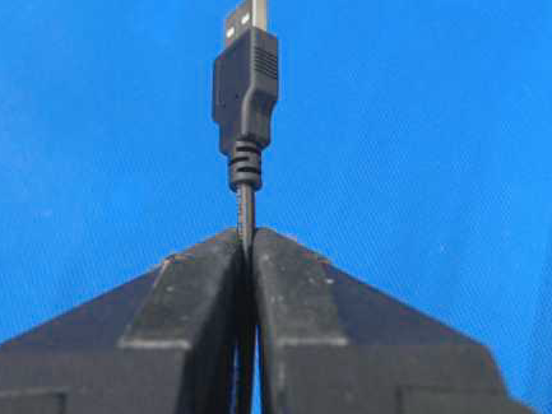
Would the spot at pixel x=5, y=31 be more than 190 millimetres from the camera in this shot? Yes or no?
yes

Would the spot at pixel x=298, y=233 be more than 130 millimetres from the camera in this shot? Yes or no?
yes

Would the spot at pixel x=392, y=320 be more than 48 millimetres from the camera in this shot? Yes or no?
yes

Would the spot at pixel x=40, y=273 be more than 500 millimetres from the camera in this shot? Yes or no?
no

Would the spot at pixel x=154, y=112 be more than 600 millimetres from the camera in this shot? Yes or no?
no

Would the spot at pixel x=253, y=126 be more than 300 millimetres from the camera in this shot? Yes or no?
no

